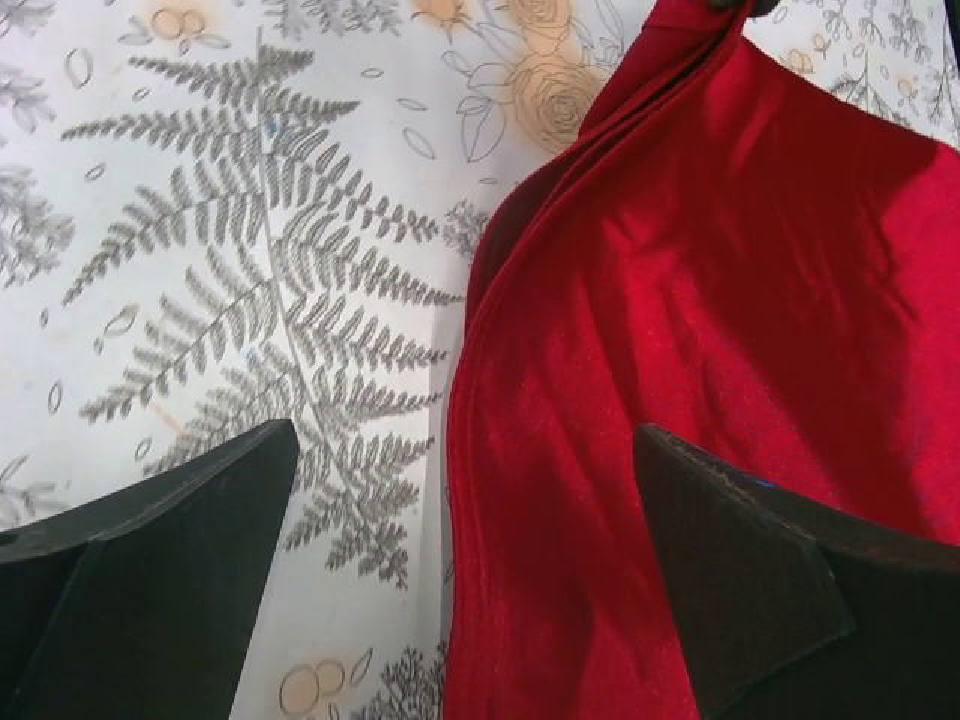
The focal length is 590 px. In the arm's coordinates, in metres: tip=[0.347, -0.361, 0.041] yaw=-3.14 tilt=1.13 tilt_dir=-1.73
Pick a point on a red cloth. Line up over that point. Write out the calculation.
Red cloth: at (728, 273)
Spot straight below the gripper: (442, 442)
Error right in the picture ≈ 0.106 m
Error up in the picture ≈ 0.065 m
Picture right, in the arm's axes = (cos(yaw), sin(yaw)) = (cos(-3.14), sin(-3.14)) = (-1.000, -0.002)
Picture up, in the arm's axes = (-sin(yaw), cos(yaw)) = (0.002, -1.000)
Move = error right × picture right + error up × picture up = 0.106 × (-1.000, -0.002) + 0.065 × (0.002, -1.000) = (-0.106, -0.065) m
Target = tip + move = (0.347, -0.361) + (-0.106, -0.065) = (0.241, -0.426) m
Length of the move = √((-0.106)² + (-0.065)²) = 0.124 m
Already lined up (within 0.02 m)? 0.124 ≥ 0.02, so no
